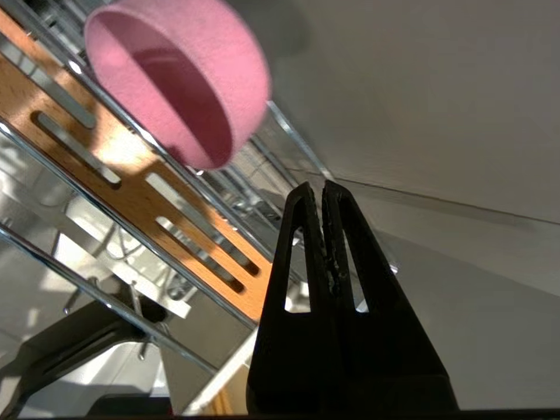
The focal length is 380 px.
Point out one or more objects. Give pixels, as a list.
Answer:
- pink bowl (179, 76)

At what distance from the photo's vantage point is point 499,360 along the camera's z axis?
0.838 ft

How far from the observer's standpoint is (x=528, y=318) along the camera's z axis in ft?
0.856

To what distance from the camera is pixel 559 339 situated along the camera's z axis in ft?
0.783

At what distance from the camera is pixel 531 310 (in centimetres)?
26.2
